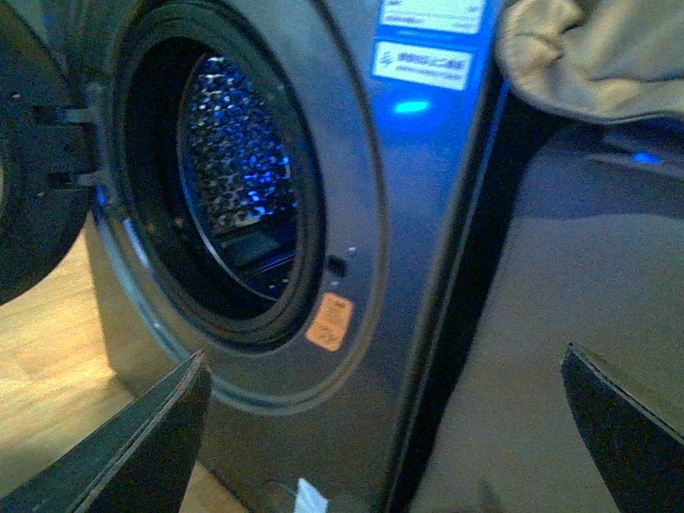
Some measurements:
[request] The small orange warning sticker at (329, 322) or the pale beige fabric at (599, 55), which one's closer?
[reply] The pale beige fabric is in front.
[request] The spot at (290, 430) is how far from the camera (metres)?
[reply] Estimated at 0.458 metres.
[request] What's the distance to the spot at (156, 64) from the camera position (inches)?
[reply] 17.1 inches, roughly.
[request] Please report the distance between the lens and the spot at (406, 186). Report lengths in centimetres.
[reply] It's 27.7 centimetres away.
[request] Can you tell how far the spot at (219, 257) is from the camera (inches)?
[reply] 22.6 inches from the camera.
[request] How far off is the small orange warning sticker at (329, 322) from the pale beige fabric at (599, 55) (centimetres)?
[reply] roughly 26.6 centimetres
